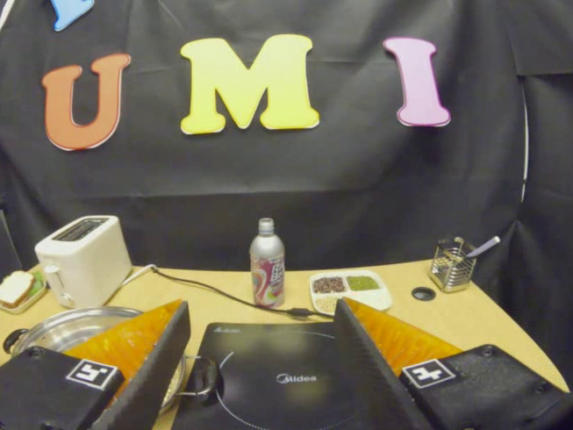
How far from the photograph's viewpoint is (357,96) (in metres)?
0.685

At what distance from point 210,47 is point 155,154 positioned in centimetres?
37.7

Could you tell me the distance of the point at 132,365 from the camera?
0.080 meters

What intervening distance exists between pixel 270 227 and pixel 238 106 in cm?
40.7

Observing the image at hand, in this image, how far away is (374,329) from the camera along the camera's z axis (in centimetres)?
12.0

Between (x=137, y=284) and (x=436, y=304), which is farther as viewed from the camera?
(x=137, y=284)

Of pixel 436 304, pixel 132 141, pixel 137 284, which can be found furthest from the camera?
pixel 132 141

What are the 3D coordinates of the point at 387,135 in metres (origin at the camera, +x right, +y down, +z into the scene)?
(0.283, -0.241, 0.717)

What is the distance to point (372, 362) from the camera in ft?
0.304

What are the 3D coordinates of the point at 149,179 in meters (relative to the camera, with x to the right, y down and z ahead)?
(-0.385, -0.110, 0.725)

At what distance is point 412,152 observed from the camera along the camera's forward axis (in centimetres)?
72.9

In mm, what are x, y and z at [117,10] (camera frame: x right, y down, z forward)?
(-505, -714, 520)

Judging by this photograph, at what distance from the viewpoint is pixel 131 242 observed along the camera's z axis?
77.4 centimetres

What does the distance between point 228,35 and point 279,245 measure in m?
0.649

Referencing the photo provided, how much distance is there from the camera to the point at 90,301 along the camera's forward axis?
0.448 meters

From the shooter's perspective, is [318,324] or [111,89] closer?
[318,324]

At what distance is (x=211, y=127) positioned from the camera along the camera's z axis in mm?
707

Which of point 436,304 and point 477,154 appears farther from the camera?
point 477,154

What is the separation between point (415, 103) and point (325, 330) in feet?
2.258

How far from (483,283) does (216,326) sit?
0.972m

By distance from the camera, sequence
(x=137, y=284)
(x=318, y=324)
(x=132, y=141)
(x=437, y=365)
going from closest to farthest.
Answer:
(x=437, y=365) < (x=318, y=324) < (x=137, y=284) < (x=132, y=141)

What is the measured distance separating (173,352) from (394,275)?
0.615m

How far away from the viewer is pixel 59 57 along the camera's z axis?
0.520 metres
